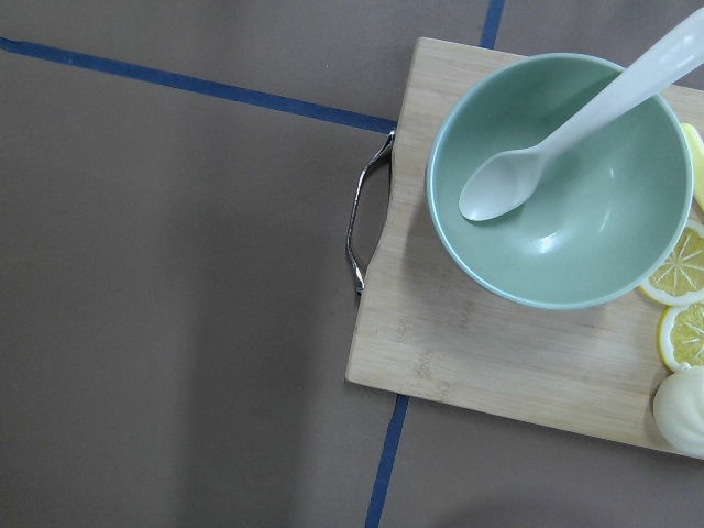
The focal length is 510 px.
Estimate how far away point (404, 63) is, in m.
0.353
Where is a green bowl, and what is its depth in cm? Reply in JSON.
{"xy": [602, 220], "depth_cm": 30.9}
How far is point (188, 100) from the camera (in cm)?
36.1
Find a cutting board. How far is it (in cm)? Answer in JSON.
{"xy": [436, 338], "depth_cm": 34.8}
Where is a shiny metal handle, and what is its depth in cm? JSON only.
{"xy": [382, 156], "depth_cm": 35.5}
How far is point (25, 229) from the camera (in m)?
0.370
